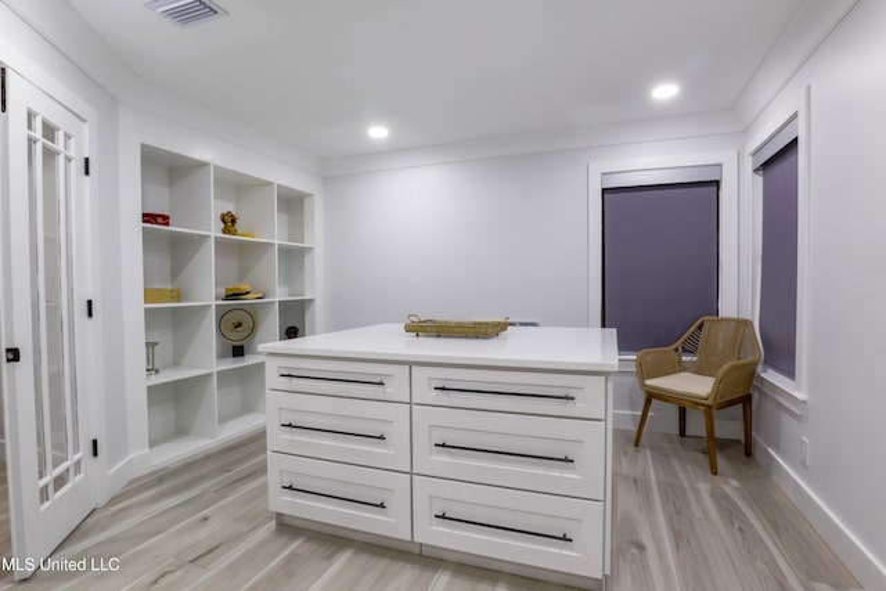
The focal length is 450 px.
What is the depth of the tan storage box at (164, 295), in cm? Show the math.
Endpoints: (143, 295), (181, 295)
Physical span ~ 24.2 cm
Span in pixels = 181 - 143 = 38 px
Depth = focal length * physical span / span in pixels = 450 * 24.2 / 38 = 286.6 cm
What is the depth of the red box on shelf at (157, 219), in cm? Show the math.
Endpoints: (141, 217), (170, 220)
Physical span ~ 18.3 cm
Span in pixels = sqrt((170 - 141)**2 + (220 - 217)**2) = 29 px
Depth = focal length * physical span / span in pixels = 450 * 18.3 / 29 = 284.0 cm
